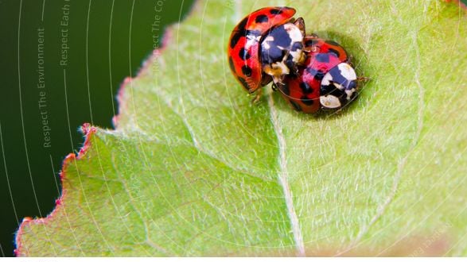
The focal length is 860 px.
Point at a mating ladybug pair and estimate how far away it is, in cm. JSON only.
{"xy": [291, 61], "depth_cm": 6.3}
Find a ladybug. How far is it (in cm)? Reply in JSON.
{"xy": [266, 47], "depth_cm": 6.4}
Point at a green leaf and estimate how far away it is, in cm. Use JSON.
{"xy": [332, 167], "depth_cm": 6.0}
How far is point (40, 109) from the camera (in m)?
0.07
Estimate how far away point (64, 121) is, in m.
0.07
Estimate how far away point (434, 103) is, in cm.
5.8
